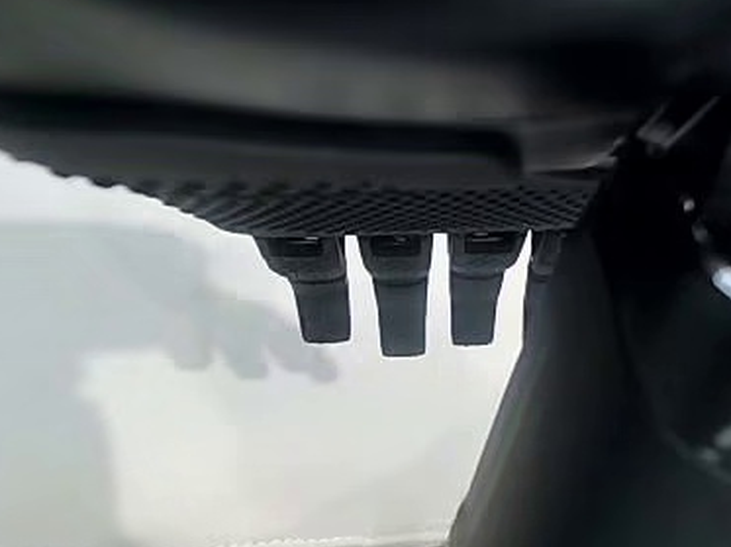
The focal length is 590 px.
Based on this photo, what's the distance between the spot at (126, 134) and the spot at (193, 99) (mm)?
9mm
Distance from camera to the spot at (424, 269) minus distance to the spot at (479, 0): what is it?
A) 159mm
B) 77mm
B) 77mm
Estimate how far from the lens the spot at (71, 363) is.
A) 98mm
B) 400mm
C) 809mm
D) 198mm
D) 198mm
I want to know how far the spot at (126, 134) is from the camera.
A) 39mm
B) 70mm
B) 70mm
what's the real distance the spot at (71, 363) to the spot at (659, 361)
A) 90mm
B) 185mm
B) 185mm
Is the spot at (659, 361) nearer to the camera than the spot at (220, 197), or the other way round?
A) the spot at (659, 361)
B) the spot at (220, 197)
A) the spot at (659, 361)
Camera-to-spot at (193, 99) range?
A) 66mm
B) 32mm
A) 66mm
